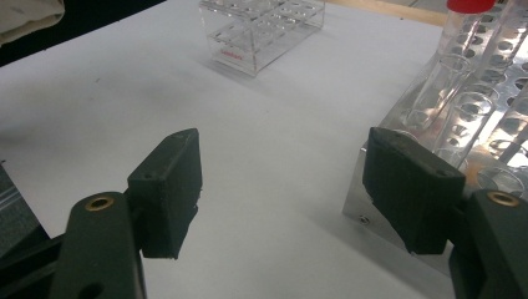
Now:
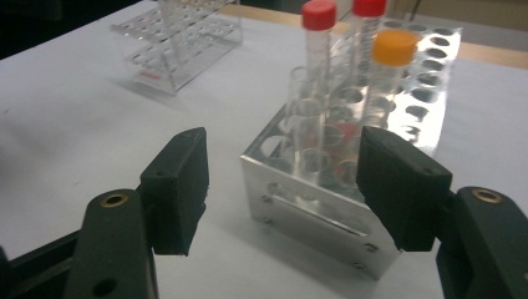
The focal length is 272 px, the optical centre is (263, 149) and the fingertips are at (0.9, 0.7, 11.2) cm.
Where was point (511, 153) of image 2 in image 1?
out of view
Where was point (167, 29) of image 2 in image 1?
[256, 7]
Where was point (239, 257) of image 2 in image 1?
[332, 254]
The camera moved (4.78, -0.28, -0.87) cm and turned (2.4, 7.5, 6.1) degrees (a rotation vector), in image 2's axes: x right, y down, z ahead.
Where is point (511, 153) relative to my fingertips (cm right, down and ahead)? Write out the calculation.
In image 1: out of view, so can't triangulate
Depth ≈ 25.0 cm
Right of the camera ≈ 23.0 cm
Down from the camera ≈ 0.4 cm
From the fingertips = (right, down, depth) − fingertips = (23.0, 0.4, 25.0) − (0.9, 0.7, 11.2) = (22.1, -0.3, 13.8) cm
Between the fingers? no
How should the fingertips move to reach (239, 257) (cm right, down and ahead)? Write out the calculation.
In image 1: (332, 254)
Lens distortion: small
With the camera's turn undone = (332, 254) rotated by (-2.4, -7.5, -6.1) degrees = (307, 258)
Parallax in x = 307 − 239 = 68 px
Pixels from centre = 307 − 263 = 44 px
Depth = (focal length × move right − pixels from centre × move ahead) / parallax = (272 × 4.78 − 44 × (-0.87)) / 68 = (1300.16 − (-38.28)) / 68 = 1338.44 / 68 = 19.7 cm
Right of the camera = (x − centre x) × depth / focal length = (239 − 263) × 19.7 / 272 = -1.7 cm
Down from the camera = (y − centre y) × depth / focal length = (257 − 149) × 19.7 / 272 = 7.8 cm
From the fingertips = (right, down, depth) − fingertips = (-1.7, 7.8, 19.7) − (0.9, 0.7, 11.2) = (-2.6, 7.1, 8.5) cm
Between the fingers? no
